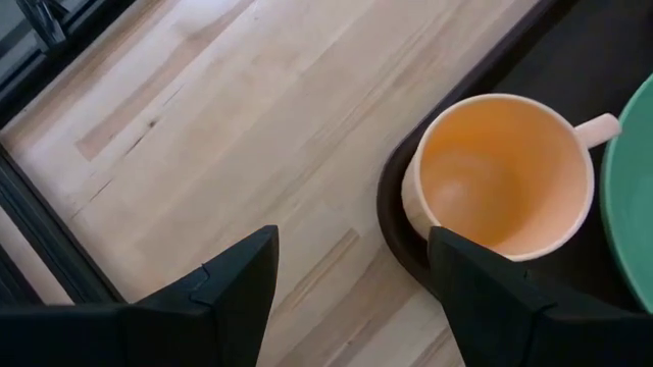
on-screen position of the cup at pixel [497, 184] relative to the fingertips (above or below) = above
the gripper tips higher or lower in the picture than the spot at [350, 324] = higher
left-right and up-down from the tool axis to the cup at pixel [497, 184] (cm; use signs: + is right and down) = +11.2, +2.5
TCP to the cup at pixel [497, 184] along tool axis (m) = 0.130
